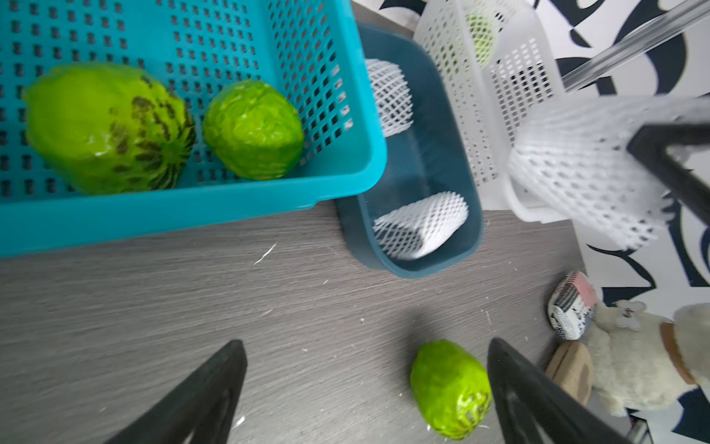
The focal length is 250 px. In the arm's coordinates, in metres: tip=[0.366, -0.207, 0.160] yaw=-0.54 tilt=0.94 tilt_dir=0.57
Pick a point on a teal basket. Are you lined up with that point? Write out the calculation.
Teal basket: at (200, 43)
Spot straight below the gripper: (275, 328)
Gap right in the image ≈ -0.095 m
Gap up in the image ≈ 0.232 m
Image right, in the arm's axes = (cos(yaw), sin(yaw)) = (cos(-0.54), sin(-0.54)) = (0.858, -0.514)
Image up, in the arm's axes = (-sin(yaw), cos(yaw)) = (0.514, 0.858)
Move = gap right · image right + gap up · image up = -0.095 · (0.858, -0.514) + 0.232 · (0.514, 0.858) = (0.038, 0.248) m
Target = tip + move = (0.366, -0.207) + (0.038, 0.248) = (0.404, 0.041) m
Length of the move = √(0.038² + 0.248²) = 0.251 m
Lined up (within 0.02 m)? 0.251 ≥ 0.02, so no
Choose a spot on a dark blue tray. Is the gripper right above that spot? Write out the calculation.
Dark blue tray: at (427, 165)
Spot straight below the gripper: (275, 328)
Gap right in the image ≈ 0.173 m
Gap up in the image ≈ 0.182 m
Image right, in the arm's axes = (cos(yaw), sin(yaw)) = (cos(-0.54), sin(-0.54)) = (0.858, -0.514)
Image up, in the arm's axes = (-sin(yaw), cos(yaw)) = (0.514, 0.858)
Move = gap right · image right + gap up · image up = 0.173 · (0.858, -0.514) + 0.182 · (0.514, 0.858) = (0.242, 0.067) m
Target = tip + move = (0.366, -0.207) + (0.242, 0.067) = (0.608, -0.140) m
Length of the move = √(0.242² + 0.067²) = 0.251 m
Lined up (within 0.02 m)? 0.251 ≥ 0.02, so no
